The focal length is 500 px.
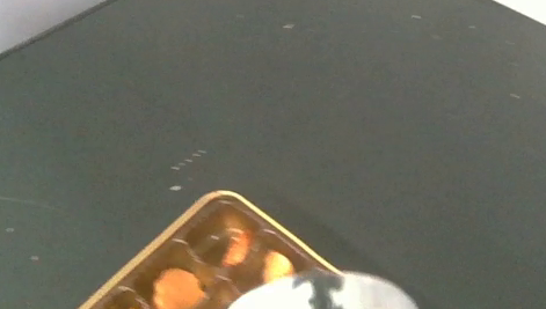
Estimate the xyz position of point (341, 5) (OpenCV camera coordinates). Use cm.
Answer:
(8.0, -17.3, 56.6)

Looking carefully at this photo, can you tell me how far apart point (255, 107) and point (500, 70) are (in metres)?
0.247

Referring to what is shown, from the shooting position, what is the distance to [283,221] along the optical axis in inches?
15.94

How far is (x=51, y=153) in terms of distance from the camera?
0.470 m

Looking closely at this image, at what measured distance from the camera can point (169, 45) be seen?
54.6 cm

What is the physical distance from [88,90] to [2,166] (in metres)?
0.104

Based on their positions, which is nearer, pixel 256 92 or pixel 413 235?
pixel 413 235

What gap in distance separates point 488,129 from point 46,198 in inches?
15.24

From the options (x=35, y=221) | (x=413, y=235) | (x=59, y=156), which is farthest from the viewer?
(x=59, y=156)

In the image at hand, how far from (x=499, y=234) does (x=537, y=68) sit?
0.200 meters

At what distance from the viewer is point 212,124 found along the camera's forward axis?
472mm

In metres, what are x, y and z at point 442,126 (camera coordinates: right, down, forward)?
(0.155, -0.025, 0.446)

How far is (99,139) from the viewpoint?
475 millimetres

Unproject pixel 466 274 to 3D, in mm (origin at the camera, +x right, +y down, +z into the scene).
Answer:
(142, 88, 364)

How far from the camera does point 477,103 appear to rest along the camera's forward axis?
1.506ft

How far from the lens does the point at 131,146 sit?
46.6 centimetres

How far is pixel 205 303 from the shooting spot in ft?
1.072

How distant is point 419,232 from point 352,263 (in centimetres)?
5.8

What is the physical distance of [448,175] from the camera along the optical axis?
1.363 feet

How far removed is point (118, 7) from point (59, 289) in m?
0.345

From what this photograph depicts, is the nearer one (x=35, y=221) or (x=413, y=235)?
(x=413, y=235)

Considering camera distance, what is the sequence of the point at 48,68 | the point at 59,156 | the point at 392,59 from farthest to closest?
the point at 48,68, the point at 392,59, the point at 59,156

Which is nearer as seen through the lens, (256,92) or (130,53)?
(256,92)
